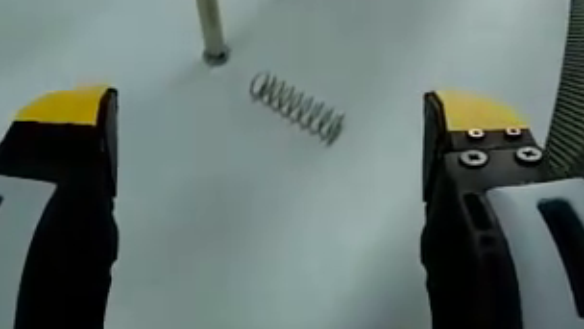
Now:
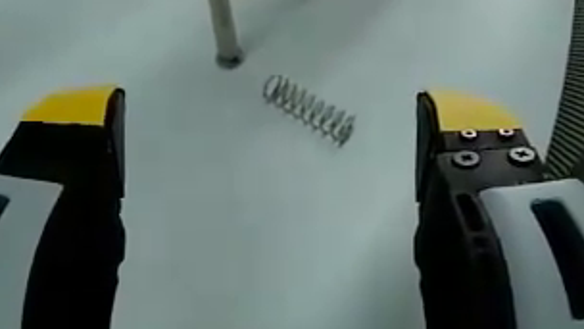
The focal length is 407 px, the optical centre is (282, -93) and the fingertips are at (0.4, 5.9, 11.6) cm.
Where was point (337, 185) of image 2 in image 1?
[328, 185]
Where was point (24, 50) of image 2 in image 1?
[14, 46]
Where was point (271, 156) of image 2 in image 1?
[261, 155]
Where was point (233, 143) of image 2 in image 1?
[223, 141]
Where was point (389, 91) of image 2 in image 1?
[382, 88]
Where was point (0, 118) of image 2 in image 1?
out of view
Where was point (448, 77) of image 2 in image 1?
[446, 77]
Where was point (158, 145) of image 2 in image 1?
[146, 145]
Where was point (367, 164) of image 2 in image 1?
[361, 163]
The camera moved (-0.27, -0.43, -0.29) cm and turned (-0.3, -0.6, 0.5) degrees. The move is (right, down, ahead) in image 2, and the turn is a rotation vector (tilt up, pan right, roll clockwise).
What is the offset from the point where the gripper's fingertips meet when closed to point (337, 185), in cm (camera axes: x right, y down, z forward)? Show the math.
In image 1: (328, 185)
Lens distortion: too large to triangulate
Estimated depth ≈ 15.4 cm
Right of the camera ≈ 2.5 cm
Down from the camera ≈ 12.7 cm
From the fingertips = (right, down, depth) − fingertips = (2.5, 12.7, 15.4) − (0.4, 5.9, 11.6) = (2.1, 6.8, 3.8) cm
Between the fingers? no
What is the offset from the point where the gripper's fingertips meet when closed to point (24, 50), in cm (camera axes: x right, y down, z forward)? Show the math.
In image 1: (14, 46)
Lens distortion: too large to triangulate
Estimated depth ≈ 24.1 cm
Right of the camera ≈ -18.9 cm
Down from the camera ≈ 10.5 cm
From the fingertips = (right, down, depth) − fingertips = (-18.9, 10.5, 24.1) − (0.4, 5.9, 11.6) = (-19.3, 4.6, 12.5) cm
Between the fingers? no
